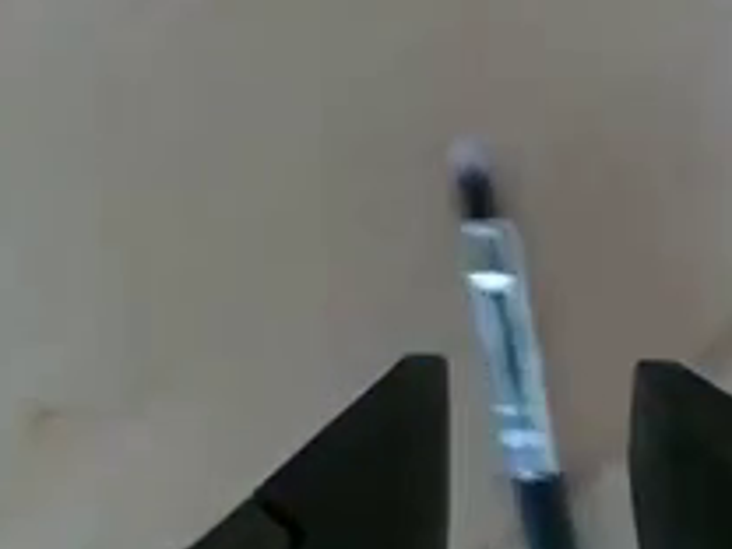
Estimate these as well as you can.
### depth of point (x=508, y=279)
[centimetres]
~13.5 centimetres

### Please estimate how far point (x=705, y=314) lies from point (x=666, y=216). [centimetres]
~1.3 centimetres

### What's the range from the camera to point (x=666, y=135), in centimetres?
~13.1 centimetres

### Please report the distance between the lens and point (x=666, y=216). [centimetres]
~13.2 centimetres

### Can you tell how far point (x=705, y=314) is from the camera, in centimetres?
~13.4 centimetres

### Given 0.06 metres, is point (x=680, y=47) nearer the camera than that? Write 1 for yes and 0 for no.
0

